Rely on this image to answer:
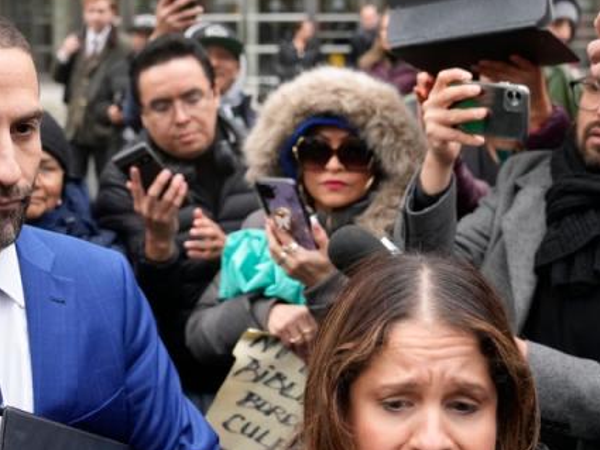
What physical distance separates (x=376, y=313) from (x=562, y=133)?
1924mm

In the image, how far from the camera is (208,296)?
3.13 meters

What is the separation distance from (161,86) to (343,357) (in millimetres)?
2229

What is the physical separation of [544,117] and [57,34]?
17.3 metres

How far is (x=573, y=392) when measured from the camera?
231 cm

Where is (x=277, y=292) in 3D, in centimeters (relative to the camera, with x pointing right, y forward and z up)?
(-7, 283, -20)

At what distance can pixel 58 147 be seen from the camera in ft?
12.3

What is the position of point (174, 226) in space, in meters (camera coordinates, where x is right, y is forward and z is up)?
(-0.42, 3.10, 0.00)

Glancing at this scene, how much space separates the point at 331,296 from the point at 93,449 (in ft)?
2.81

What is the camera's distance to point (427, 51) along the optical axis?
2606mm

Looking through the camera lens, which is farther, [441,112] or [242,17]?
[242,17]

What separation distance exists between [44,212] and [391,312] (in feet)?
7.34

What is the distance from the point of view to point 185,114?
144 inches

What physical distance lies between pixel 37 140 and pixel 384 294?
2.62 ft

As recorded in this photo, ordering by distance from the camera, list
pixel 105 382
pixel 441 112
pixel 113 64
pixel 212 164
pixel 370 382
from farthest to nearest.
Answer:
pixel 113 64 → pixel 212 164 → pixel 441 112 → pixel 105 382 → pixel 370 382

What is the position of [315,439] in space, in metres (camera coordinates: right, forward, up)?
(0.02, 1.69, -0.37)

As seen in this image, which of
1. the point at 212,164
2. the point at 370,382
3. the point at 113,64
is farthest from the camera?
the point at 113,64

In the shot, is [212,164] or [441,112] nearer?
[441,112]

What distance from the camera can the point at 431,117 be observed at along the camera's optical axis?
2437mm

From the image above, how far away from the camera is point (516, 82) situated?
2.69m

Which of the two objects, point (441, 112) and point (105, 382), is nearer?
point (105, 382)

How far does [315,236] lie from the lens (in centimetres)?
260

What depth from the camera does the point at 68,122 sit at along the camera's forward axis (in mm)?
7697
